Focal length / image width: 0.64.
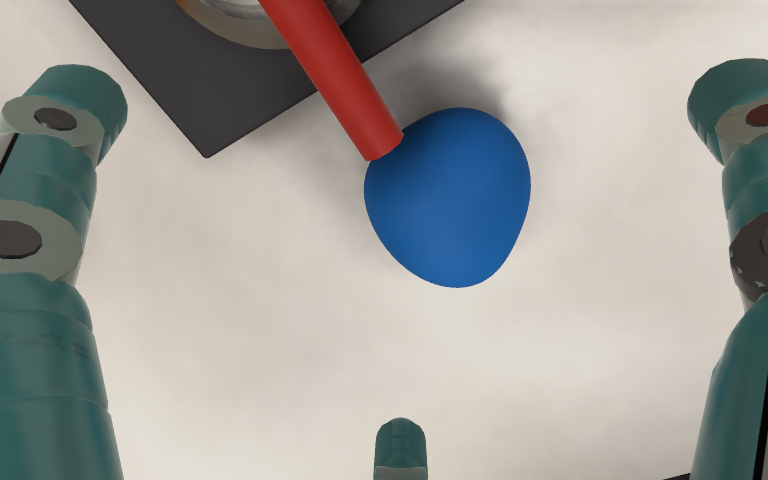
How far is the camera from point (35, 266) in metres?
0.067

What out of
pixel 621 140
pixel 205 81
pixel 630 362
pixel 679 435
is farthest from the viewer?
pixel 679 435

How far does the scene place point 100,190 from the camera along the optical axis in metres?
0.255

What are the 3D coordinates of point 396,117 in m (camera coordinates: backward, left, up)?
(-0.228, -0.006, 0.056)

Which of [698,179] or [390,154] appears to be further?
[698,179]

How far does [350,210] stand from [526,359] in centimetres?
15.3

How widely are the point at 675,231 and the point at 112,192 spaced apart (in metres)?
0.292

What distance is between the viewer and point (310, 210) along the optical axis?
25.8cm

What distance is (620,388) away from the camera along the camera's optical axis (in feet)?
1.080

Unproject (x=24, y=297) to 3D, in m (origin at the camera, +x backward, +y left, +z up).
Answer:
(-0.062, 0.045, -0.007)

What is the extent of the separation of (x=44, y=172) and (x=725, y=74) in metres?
0.128

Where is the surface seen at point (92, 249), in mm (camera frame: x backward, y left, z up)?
(-276, 162, -5)

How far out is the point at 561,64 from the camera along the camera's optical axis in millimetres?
213

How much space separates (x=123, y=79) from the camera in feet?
0.728

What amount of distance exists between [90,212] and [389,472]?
0.118 m

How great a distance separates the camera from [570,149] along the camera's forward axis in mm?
235

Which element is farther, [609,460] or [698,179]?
[609,460]

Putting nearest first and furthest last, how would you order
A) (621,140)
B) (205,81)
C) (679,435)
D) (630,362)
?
(205,81), (621,140), (630,362), (679,435)

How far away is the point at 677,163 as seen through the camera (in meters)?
0.238

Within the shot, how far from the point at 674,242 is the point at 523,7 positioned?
5.90 inches

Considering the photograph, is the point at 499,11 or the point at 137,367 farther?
the point at 137,367

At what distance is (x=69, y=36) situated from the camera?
212 millimetres

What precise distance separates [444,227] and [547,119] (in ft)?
0.284
